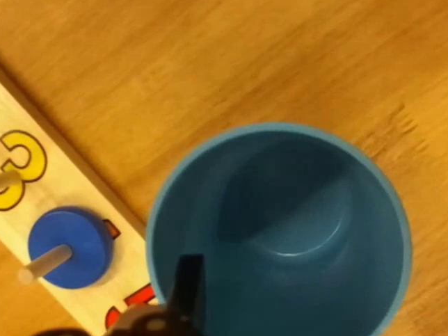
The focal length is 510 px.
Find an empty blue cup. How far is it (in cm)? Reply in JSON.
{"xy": [287, 242], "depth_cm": 23.4}
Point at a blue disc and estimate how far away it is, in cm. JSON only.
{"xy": [72, 245], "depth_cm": 23.7}
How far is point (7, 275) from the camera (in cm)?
26.1
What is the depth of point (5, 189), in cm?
24.4
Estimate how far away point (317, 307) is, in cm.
19.4
